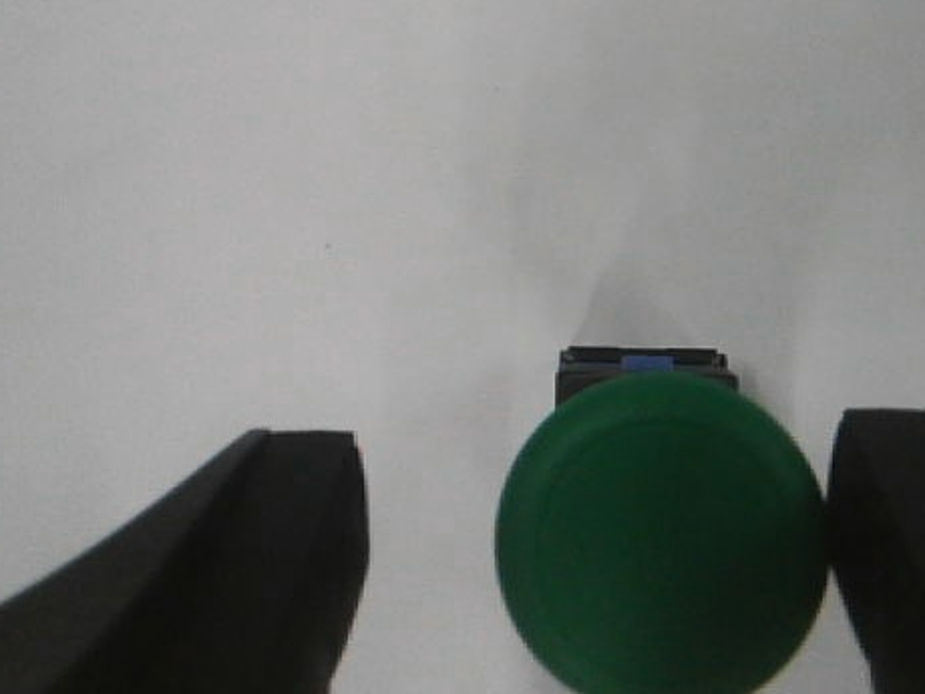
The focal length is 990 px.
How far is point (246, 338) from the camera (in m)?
0.20
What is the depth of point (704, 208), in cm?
19.8
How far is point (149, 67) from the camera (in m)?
0.20
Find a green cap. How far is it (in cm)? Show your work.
Location: (662, 562)
Opposite edges: (497, 545), (825, 545)
Apparent size = 825 − 497 = 328 px
Actual size ≈ 3.8 cm
Distance = focal length × actual size / apparent size = 990 × 3.8 / 328 = 11.5 cm
